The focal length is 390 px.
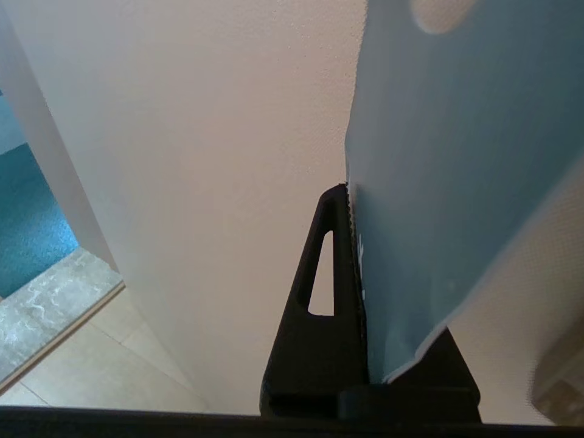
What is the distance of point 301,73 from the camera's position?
6.92 inches

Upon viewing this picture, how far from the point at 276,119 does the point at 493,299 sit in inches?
5.31

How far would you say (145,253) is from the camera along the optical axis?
0.663 m

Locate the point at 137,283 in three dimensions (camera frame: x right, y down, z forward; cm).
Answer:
(-34.9, 14.8, 90.6)

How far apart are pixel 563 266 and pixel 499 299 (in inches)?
1.24

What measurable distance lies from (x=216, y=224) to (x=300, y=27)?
0.216 meters

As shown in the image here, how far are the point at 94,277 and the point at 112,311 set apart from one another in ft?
0.480

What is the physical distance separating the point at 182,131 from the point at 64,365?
39.38 inches

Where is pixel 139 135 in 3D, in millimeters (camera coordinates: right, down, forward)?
(-151, -83, 398)

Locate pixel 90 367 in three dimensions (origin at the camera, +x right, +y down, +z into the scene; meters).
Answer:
(-0.524, 0.388, 1.038)

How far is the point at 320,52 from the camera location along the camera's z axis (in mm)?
161

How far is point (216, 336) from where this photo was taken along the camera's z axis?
0.551 m

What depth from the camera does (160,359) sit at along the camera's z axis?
1055mm

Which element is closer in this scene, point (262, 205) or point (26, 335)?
point (262, 205)

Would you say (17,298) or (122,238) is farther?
(17,298)

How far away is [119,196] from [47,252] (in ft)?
2.941

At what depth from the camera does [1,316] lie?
1.128m

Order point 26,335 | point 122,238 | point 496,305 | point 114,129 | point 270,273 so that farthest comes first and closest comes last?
point 26,335 > point 122,238 > point 114,129 > point 270,273 > point 496,305

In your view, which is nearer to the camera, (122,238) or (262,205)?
(262,205)

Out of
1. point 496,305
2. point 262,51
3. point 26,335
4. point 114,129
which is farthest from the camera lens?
point 26,335

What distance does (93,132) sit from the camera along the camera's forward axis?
21.55 inches

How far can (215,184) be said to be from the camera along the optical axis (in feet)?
1.011

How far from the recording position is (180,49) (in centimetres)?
25.0
